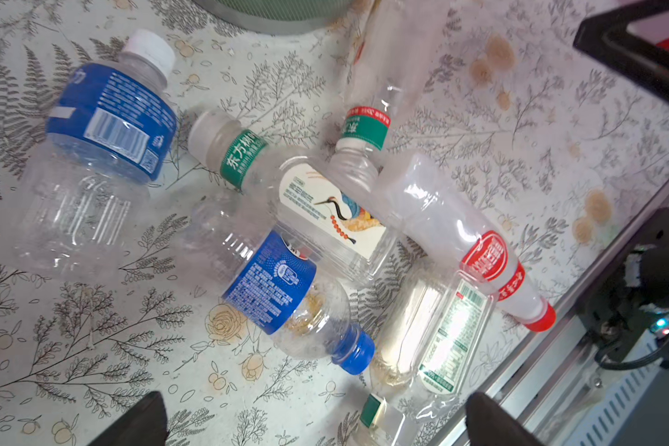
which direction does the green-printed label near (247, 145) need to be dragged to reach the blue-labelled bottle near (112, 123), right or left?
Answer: left
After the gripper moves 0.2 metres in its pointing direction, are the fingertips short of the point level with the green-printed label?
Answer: nope
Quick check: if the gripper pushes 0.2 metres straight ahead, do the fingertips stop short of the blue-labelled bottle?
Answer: nope
